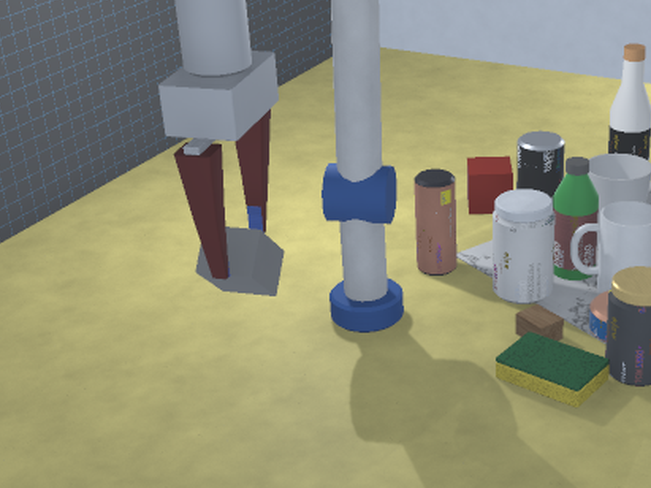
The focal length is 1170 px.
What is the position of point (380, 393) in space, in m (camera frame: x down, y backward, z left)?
(0.167, -1.308, -0.062)

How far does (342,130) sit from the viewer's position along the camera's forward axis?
1346 millimetres

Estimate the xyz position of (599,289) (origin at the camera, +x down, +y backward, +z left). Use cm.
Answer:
(5.7, -147.0, -34.8)

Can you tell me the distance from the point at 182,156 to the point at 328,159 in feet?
3.47

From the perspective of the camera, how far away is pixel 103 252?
65.77 inches

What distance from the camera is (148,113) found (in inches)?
76.42

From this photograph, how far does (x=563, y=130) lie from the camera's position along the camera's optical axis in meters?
1.97

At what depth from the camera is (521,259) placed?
1423 millimetres

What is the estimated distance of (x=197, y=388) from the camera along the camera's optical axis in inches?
52.98

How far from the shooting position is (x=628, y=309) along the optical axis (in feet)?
4.05

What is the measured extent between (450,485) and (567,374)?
203 mm

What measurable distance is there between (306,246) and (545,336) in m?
0.42

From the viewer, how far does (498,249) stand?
1.44 m

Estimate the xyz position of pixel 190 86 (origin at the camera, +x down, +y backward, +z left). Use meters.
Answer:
(-0.114, -0.871, 0.096)

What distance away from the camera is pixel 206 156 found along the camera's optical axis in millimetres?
870

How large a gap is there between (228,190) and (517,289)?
1.849ft
